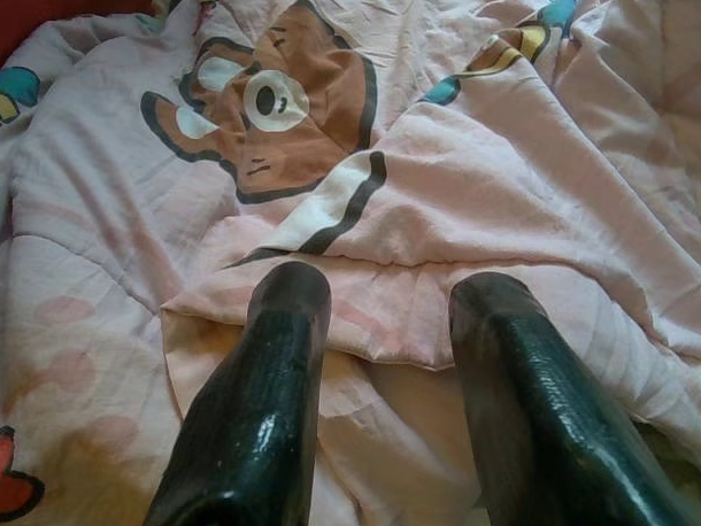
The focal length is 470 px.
[request] For this image, is the camera closer to point 423,217 or not, when compared with point 414,92? True or false?
[reply] True.
[request] How much more distant from the viewpoint is point 383,227 than point 557,307? In cm, please. No need to be exact. Number only.
[reply] 5
[request] What depth does the camera see point 625,16 at? In cm, please. No need to be exact. Number only.
[reply] 27
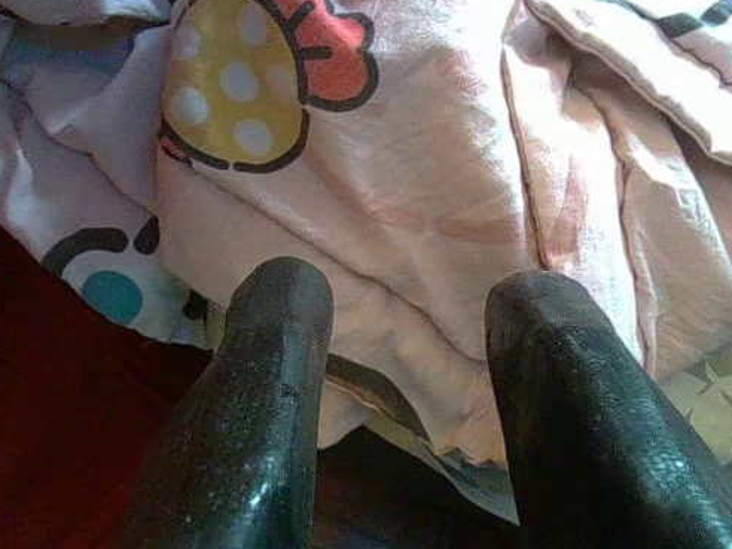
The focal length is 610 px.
[request] For this image, is the camera closer to point 564,371 or not, when compared with point 386,250? True or false?
[reply] True.
[request] What depth does the camera see point 637,177 at? In cm, please. No need to be exact. Number only.
[reply] 24
